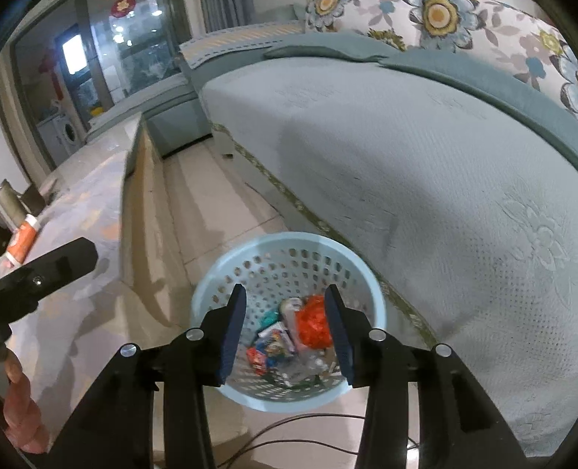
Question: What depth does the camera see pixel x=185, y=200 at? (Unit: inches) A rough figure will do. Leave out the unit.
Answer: 36

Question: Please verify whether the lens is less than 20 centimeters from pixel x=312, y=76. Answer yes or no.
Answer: no

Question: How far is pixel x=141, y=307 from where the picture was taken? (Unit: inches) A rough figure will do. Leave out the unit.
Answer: 8

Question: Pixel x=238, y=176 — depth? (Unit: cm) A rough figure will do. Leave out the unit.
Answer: 96

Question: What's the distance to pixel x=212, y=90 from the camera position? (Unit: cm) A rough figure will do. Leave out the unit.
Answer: 70

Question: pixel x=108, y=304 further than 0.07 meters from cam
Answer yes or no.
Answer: yes

